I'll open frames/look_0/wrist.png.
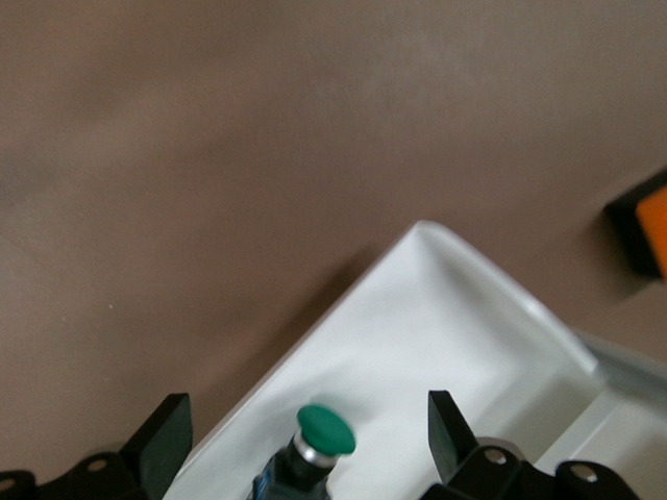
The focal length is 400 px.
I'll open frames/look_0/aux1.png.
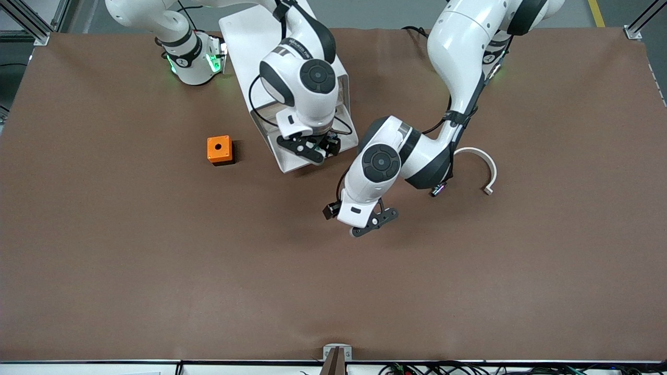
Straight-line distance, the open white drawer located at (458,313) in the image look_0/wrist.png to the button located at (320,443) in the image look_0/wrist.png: 4.5 inches.
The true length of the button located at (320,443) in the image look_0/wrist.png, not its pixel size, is 1.5 inches.
